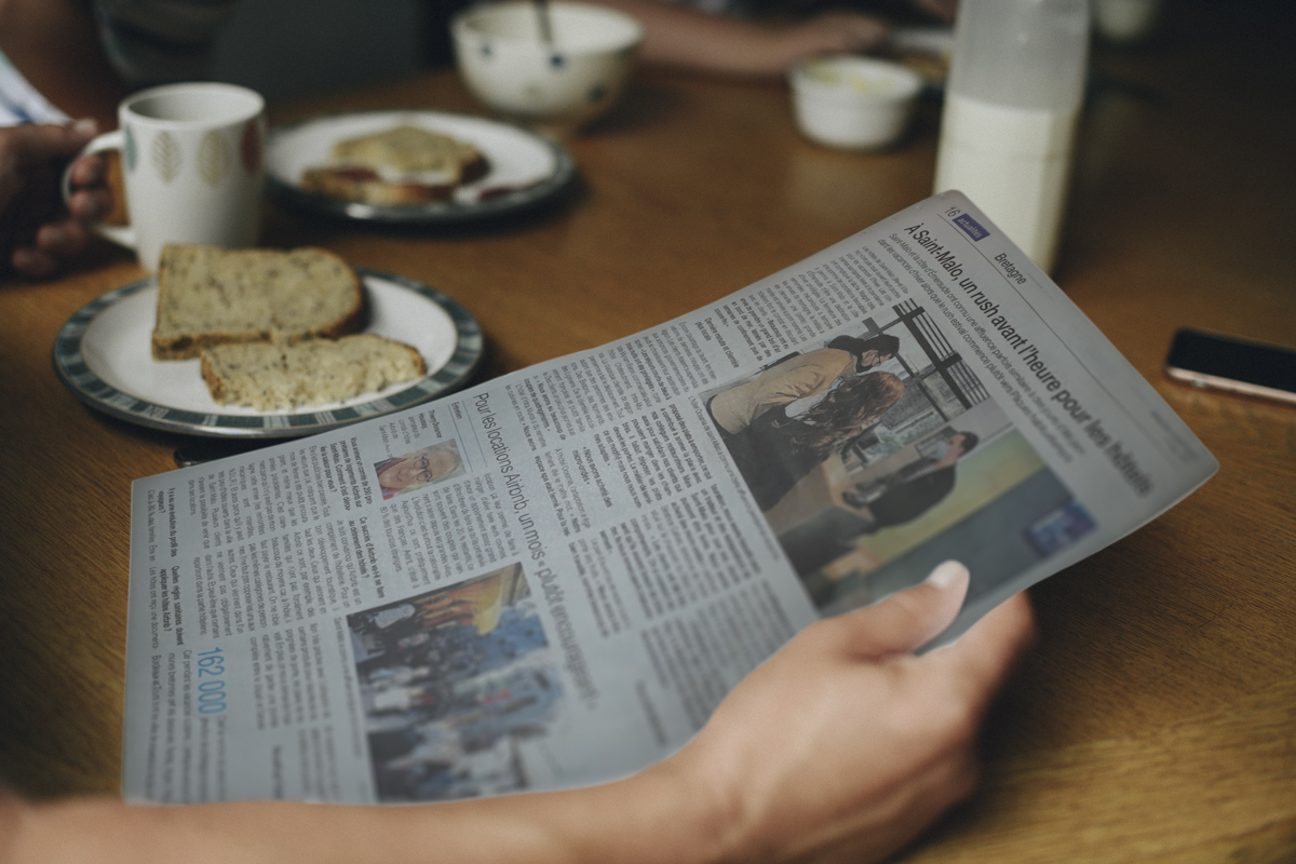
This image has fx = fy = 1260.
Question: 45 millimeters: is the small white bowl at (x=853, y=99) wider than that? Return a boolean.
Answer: true

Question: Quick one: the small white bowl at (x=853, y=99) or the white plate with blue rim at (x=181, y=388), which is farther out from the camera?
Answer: the small white bowl

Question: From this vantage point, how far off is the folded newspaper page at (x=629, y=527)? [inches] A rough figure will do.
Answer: 20 inches

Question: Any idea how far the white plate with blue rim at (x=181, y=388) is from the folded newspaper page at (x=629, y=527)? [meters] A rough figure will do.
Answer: 0.24 meters

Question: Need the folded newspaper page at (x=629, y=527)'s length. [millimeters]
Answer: 404 millimeters

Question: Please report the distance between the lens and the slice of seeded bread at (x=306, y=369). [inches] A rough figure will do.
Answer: 24 inches

